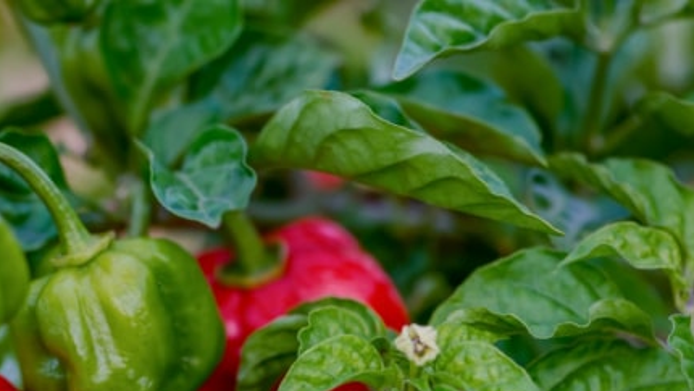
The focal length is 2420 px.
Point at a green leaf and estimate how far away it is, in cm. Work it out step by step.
Pixel: (384, 157)
Edge pixels: (271, 121), (559, 231)
Size in the image = sqrt((559 - 271)**2 + (231 - 121)**2) = 308 px
Real size ~ 6.1 cm
Distance from the camera = focal length * real size / size in the image = 2420 * 6.1 / 308 = 47.9 cm
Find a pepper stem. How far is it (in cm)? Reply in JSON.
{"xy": [39, 186], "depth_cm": 48.0}
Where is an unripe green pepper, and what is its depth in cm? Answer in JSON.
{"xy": [118, 336], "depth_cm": 48.1}
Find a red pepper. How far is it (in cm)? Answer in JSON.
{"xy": [260, 306], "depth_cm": 53.4}
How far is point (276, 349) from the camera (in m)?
0.497
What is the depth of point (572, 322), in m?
0.467
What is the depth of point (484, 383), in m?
0.452
